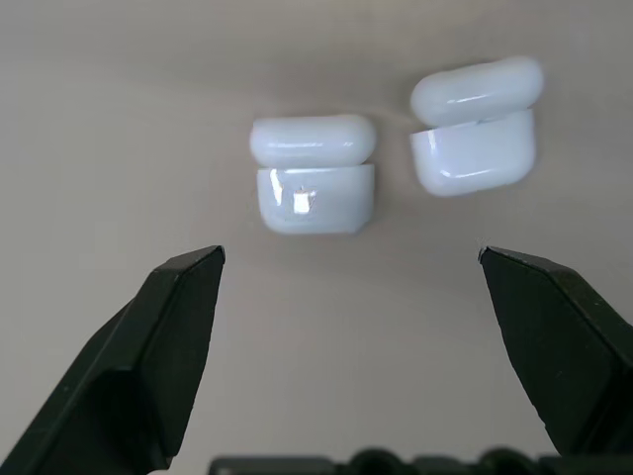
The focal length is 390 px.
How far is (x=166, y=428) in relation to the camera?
0.219 feet

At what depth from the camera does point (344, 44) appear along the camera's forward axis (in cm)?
15.0

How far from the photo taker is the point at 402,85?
151 millimetres

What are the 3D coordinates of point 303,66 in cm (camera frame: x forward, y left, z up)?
(15.3, 0.5, 6.8)

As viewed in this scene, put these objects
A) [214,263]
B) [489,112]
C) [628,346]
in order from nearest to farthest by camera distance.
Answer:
[628,346]
[214,263]
[489,112]

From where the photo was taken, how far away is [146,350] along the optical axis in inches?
2.38

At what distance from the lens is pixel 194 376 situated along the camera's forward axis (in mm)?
79

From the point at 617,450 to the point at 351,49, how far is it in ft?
0.47

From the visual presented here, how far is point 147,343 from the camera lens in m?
0.06

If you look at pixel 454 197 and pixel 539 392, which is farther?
pixel 454 197

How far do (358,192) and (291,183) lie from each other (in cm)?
2.6

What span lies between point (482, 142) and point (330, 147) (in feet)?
0.18

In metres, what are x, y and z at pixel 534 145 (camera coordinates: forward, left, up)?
(0.142, -0.080, 0.035)

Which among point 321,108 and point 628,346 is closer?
point 628,346

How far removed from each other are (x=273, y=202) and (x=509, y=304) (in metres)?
0.09

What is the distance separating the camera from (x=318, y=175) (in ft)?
0.47

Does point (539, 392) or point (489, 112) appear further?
point (489, 112)

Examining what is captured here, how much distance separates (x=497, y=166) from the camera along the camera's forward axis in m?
0.14

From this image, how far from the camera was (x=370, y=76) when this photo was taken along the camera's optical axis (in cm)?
15.1

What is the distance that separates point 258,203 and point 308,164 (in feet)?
0.10

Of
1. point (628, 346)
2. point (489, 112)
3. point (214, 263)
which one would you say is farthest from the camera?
point (489, 112)

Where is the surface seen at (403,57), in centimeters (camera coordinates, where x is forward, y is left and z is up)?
(14.9, -3.3, 7.0)

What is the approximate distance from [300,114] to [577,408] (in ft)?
0.43
